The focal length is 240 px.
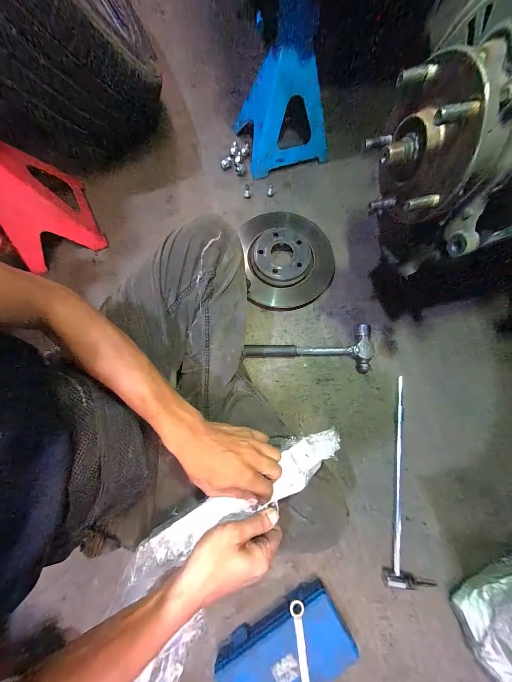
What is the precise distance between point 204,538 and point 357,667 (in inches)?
22.41

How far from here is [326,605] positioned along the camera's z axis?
476 millimetres

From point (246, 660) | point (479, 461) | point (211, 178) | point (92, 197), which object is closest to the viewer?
point (246, 660)

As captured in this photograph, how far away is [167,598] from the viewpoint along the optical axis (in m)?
0.245

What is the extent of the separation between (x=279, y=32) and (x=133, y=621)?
1.035m

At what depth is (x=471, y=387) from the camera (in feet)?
1.980

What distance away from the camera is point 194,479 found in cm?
28.3

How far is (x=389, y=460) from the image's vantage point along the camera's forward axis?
22.44 inches

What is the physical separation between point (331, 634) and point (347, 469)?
29.8 cm

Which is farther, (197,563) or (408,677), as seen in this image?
(408,677)

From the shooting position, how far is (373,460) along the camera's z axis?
22.43 inches

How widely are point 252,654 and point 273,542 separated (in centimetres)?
40.1

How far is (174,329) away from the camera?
43.2cm

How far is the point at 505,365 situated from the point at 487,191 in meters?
0.511

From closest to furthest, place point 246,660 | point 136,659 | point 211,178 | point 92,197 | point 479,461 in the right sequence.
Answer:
point 136,659 < point 246,660 < point 479,461 < point 92,197 < point 211,178

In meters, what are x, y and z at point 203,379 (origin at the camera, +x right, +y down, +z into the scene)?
(-0.104, 0.077, 0.465)

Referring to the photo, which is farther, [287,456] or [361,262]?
[361,262]

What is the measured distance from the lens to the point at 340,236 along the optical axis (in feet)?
2.381

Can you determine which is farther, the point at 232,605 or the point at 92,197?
the point at 92,197

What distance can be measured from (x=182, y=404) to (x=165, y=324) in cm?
17.6

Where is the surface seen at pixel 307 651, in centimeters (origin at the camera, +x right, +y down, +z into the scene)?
(10.0, 61.6, 46.0)

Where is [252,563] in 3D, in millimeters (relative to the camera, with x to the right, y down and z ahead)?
(-4, 253, 265)

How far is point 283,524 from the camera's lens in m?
0.341
